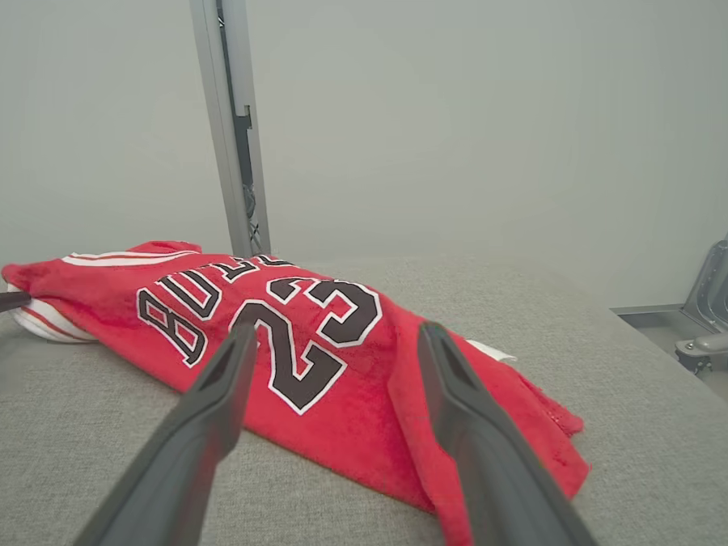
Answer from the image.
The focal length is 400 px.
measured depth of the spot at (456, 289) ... 39 cm
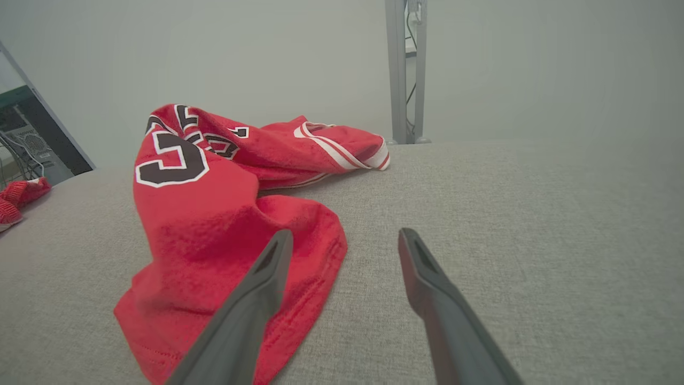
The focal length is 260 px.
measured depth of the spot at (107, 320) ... 18 cm
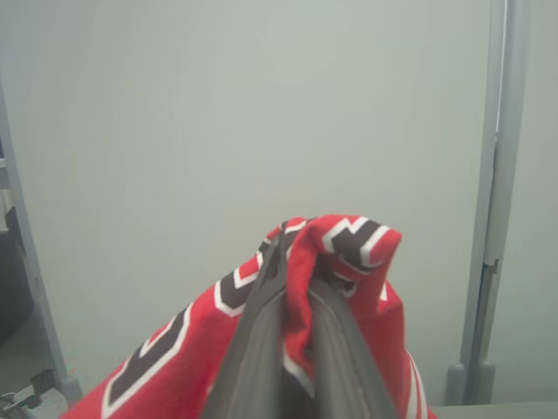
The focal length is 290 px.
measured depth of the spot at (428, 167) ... 54 cm
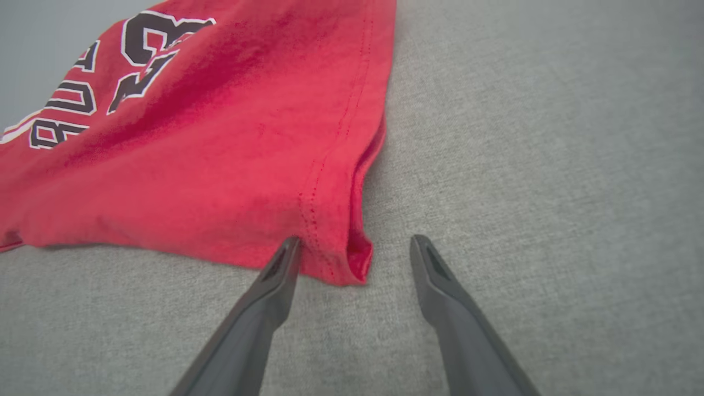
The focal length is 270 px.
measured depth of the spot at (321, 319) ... 10 cm
